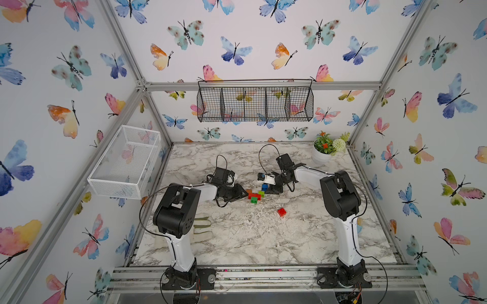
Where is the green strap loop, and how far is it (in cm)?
(200, 226), 89.0 cm
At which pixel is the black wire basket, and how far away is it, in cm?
(226, 100), 100.2 cm
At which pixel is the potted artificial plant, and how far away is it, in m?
(325, 147), 1.008 m
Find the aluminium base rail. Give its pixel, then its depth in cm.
(123, 280), 76.1 cm
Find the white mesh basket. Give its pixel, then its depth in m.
(128, 162), 0.880 m
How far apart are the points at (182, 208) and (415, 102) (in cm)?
96.8
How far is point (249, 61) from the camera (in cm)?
88.9
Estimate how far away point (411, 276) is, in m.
0.769
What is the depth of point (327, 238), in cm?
85.9
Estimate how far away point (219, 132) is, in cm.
122.2
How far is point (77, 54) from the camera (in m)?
0.636
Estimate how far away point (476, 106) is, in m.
0.562
